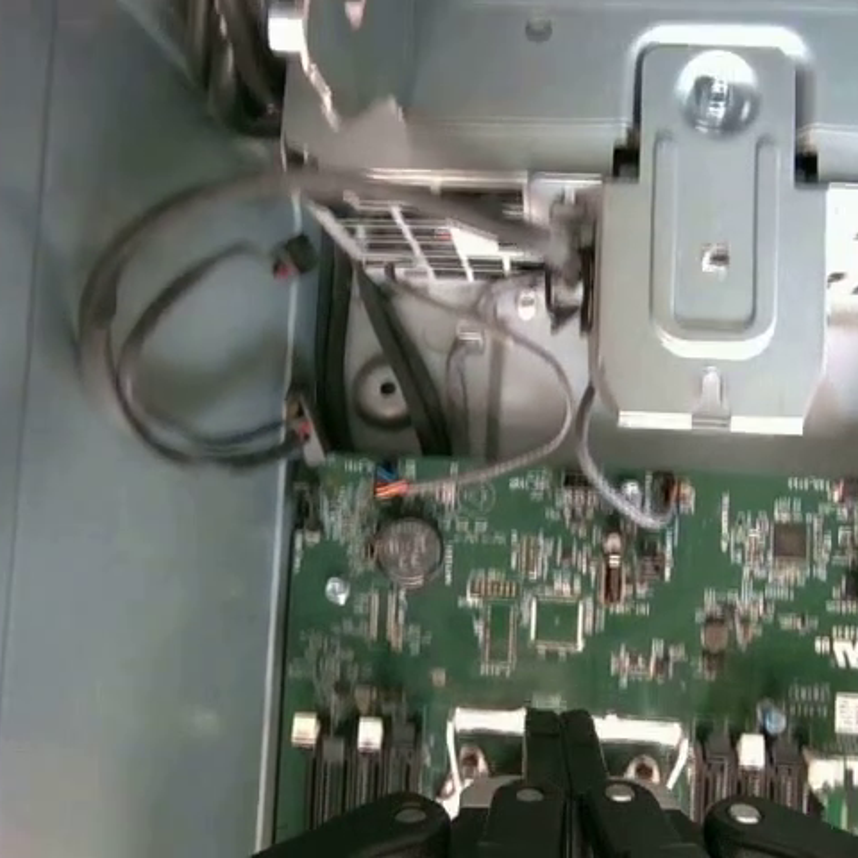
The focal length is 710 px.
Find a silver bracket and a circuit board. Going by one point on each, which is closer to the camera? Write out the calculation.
Silver bracket: pixel (708, 338), depth ≈ 14.9 cm
Circuit board: pixel (792, 624), depth ≈ 22.5 cm
Depths: 14.9 < 22.5
Closer: silver bracket
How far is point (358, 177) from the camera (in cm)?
14.1
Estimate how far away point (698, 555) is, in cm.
22.8
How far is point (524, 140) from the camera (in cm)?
15.5
